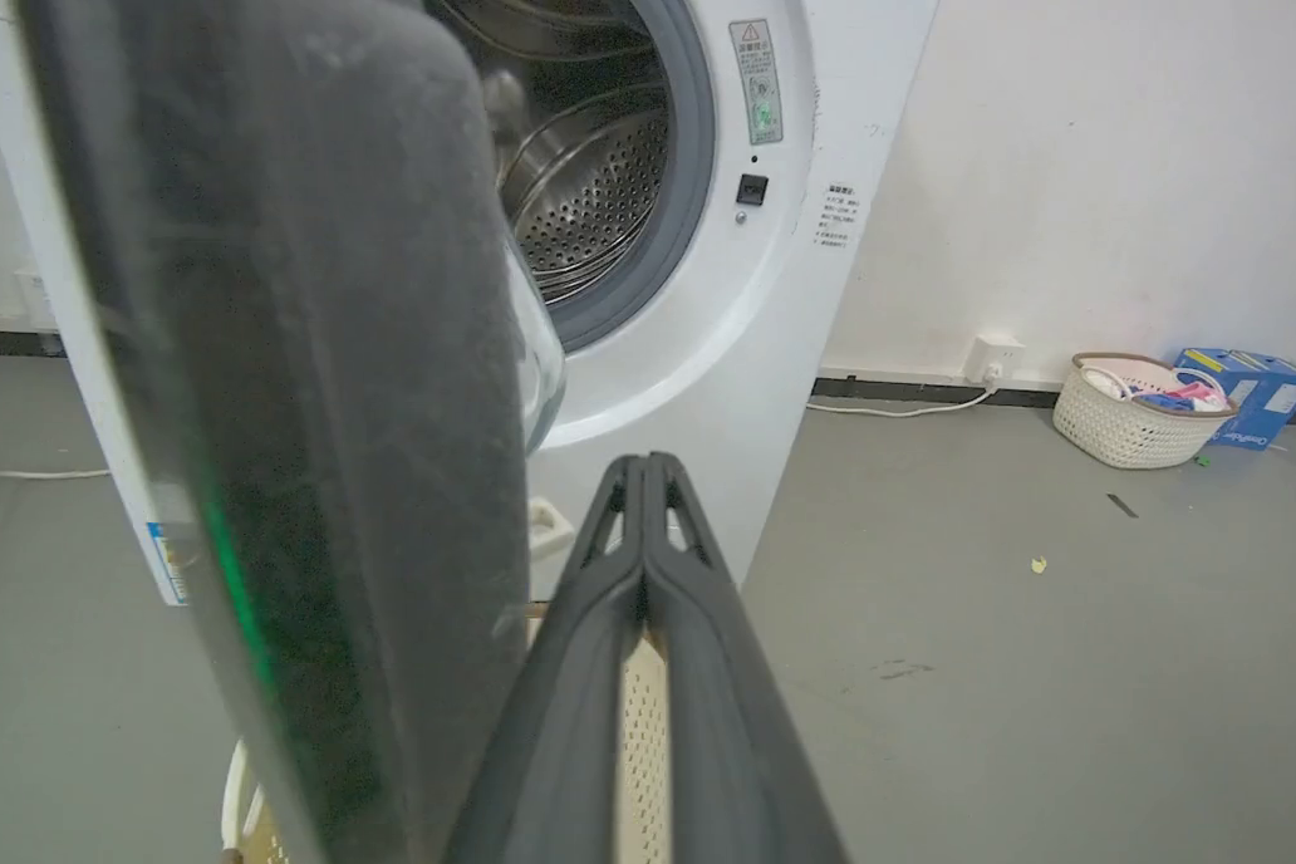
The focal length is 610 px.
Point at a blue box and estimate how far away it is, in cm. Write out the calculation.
Position in the image: (1250, 388)
Edges: (1234, 446), (1246, 351)
Size in the image = √((1246 − 1234)² + (446 − 351)²) = 96 px
Actual size ≈ 21.8 cm
Depth = focal length × actual size / size in the image = 610 × 21.8 / 96 = 138.5 cm
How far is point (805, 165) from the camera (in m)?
0.47
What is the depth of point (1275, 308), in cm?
133.3
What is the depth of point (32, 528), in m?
0.70
